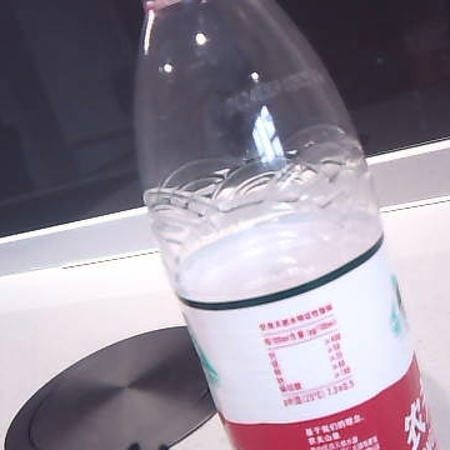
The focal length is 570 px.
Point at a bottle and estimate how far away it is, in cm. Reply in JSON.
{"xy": [263, 209], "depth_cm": 14.2}
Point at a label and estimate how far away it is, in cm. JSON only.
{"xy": [313, 374], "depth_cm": 14.8}
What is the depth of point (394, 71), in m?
0.55
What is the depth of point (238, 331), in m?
0.15
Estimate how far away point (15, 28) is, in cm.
66.9
